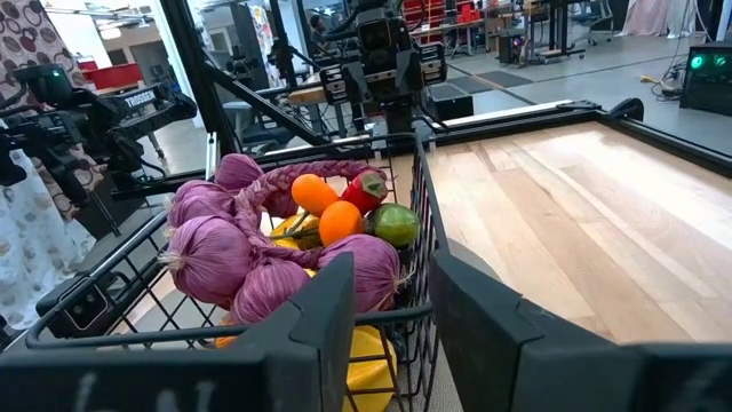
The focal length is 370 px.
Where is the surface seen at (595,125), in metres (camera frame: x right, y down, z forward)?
(0.444, -0.153, 0.704)

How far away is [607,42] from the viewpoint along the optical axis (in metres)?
5.256

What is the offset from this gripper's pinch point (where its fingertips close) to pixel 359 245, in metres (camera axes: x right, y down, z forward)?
(-0.014, 0.005, 0.100)

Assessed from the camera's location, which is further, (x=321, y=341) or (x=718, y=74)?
(x=718, y=74)

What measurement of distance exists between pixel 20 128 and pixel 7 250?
7.005 feet

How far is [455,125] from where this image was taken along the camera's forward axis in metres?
0.803

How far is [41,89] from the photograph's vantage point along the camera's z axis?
0.679 meters

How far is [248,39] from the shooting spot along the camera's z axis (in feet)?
11.314

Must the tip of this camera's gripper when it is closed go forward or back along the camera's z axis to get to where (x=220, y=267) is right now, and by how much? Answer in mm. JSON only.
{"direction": "forward", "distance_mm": 96}

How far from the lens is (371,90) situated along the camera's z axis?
544 mm

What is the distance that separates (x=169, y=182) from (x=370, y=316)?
2.822ft

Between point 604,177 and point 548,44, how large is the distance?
533.9 centimetres

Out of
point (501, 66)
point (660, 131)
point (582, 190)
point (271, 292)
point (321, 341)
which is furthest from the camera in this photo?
point (501, 66)

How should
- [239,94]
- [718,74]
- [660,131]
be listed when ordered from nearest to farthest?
[660,131] < [239,94] < [718,74]

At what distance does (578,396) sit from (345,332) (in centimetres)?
4.4

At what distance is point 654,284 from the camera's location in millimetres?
312

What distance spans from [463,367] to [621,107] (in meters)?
0.766

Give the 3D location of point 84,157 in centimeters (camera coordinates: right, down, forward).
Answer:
(-58.2, -9.7, 75.0)

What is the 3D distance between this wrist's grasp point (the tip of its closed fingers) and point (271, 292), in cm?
11.2

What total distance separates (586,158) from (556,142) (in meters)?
0.095

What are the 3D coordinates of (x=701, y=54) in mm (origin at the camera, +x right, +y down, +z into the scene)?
(2852, -1272, 3084)

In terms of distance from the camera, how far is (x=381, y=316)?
0.518ft

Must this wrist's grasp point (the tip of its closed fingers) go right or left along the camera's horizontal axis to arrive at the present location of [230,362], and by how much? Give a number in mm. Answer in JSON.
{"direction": "left", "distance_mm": 23}

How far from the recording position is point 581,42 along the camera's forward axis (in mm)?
5156

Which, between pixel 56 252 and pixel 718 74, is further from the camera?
pixel 718 74

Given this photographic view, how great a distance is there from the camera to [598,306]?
302 millimetres
